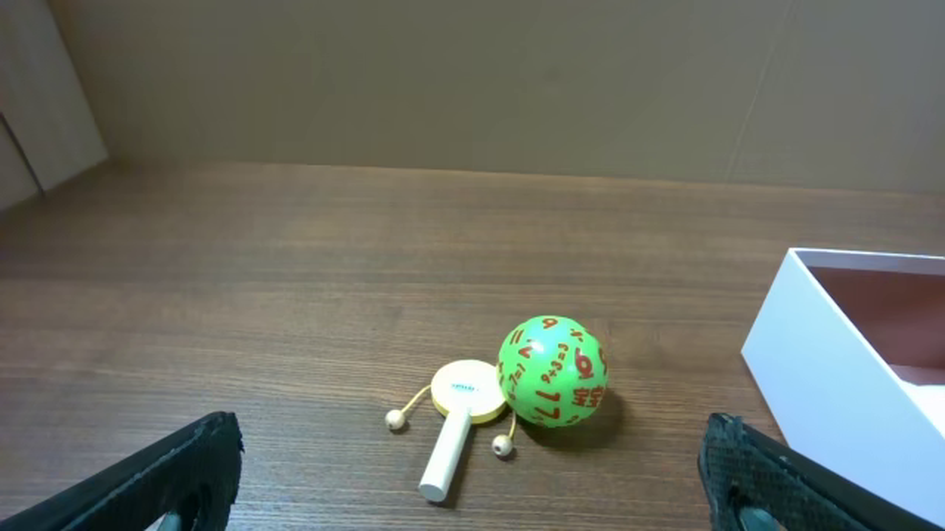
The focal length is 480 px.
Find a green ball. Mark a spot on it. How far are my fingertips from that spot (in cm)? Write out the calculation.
Where the fingertips would meet: pixel (468, 436), depth ~ 9.5 cm
Green ball: pixel (552, 362), depth ~ 26.2 cm
Ahead = object depth - fingertip depth = 26.2 - 9.5 = 16.7 cm
Right of the fingertips ~ 4.4 cm
Down from the fingertips ~ 1.8 cm
Distance = sqrt(ahead**2 + right**2 + down**2) = sqrt(16.7**2 + 4.4**2 + 1.8**2) = 17.4 cm
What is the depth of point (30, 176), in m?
0.549
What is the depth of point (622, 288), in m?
0.420
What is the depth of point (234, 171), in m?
0.617
